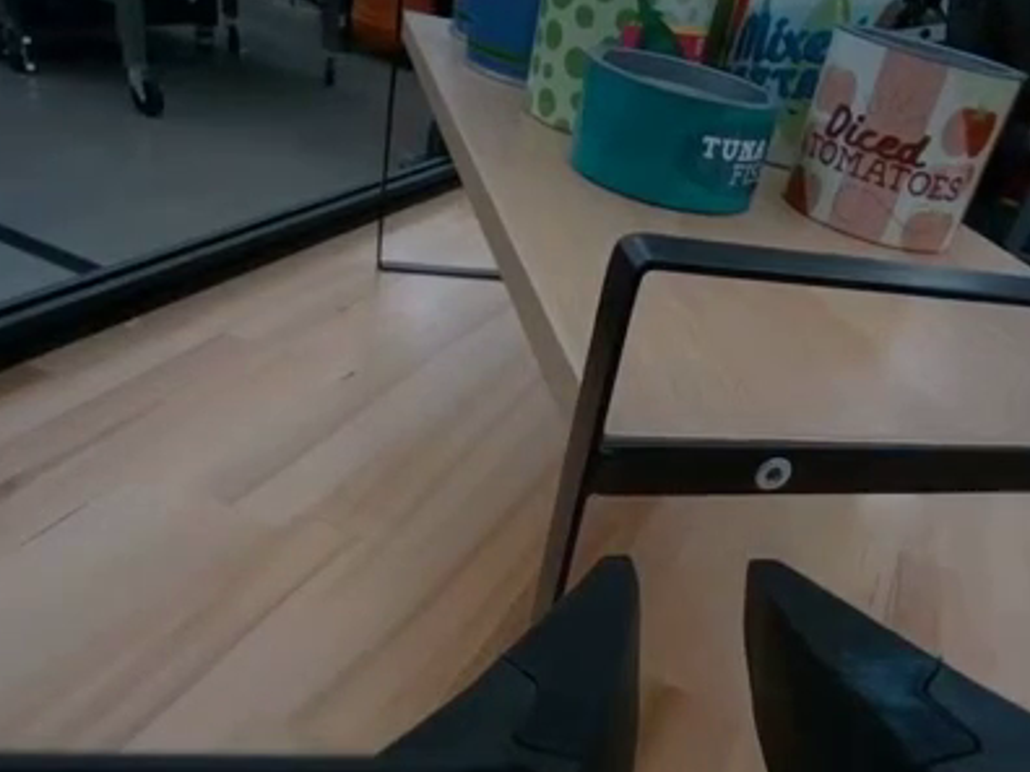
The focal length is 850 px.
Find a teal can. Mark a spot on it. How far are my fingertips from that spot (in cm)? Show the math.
Where the fingertips would meet: at (707, 608), depth: about 11.0 cm
Teal can: at (672, 128), depth: about 24.3 cm
Forward = object depth - fingertip depth = 24.3 - 11.0 = 13.3 cm
Right of the fingertips: about 0.2 cm
Down from the fingertips: about -11.5 cm
Straight-line distance = sqrt(forward^2 + right^2 + down^2) = sqrt(13.3^2 + 0.2^2 + (-11.5)^2) = 17.6 cm
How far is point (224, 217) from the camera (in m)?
2.481
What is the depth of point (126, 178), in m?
2.530
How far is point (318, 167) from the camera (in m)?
2.940
